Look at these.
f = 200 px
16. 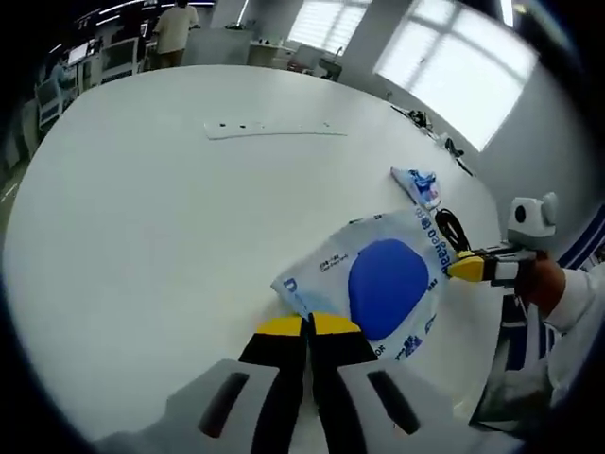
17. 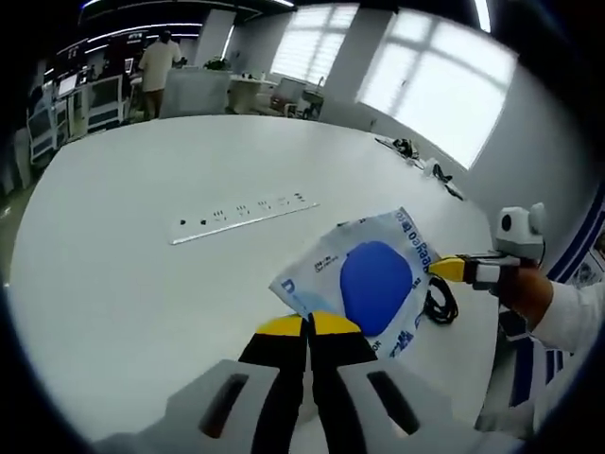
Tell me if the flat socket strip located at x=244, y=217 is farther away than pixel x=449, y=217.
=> No
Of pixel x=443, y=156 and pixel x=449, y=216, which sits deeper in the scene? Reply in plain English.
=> For pixel x=443, y=156 versus pixel x=449, y=216, the deeper object is pixel x=443, y=156.
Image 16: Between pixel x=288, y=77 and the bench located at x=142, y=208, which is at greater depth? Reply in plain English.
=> From the camera's viewpoint, the farther of pixel x=288, y=77 and the bench located at x=142, y=208 is pixel x=288, y=77.
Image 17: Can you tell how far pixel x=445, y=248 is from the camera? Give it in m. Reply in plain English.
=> The distance between the lens and pixel x=445, y=248 is 0.476 m.
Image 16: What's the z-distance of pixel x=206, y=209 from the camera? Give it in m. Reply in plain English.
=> By my estimate, pixel x=206, y=209 is 0.177 m from the camera.
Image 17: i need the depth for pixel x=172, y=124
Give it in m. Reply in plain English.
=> The range from the camera to pixel x=172, y=124 is 0.499 m.
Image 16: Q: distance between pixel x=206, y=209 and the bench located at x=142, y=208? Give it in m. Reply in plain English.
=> The 3D distance between pixel x=206, y=209 and the bench located at x=142, y=208 comes to 0.072 m.
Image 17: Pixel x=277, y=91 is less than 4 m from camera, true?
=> Yes
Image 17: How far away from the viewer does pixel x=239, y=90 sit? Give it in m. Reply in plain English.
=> The estimated depth of pixel x=239, y=90 from the camera is 2.592 m.
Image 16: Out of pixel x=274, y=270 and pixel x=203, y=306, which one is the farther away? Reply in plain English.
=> Checking pixel x=274, y=270 against pixel x=203, y=306, the farther from the camera turns out to be pixel x=274, y=270.
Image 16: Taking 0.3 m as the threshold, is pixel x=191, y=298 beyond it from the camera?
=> No
